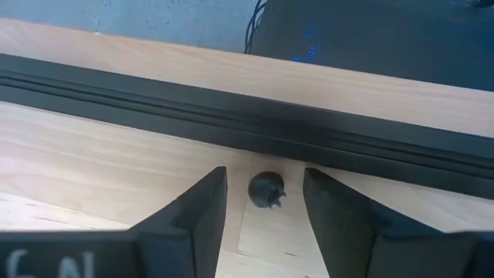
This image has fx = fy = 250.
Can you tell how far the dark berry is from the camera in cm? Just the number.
9.0
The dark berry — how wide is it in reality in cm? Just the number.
1.3
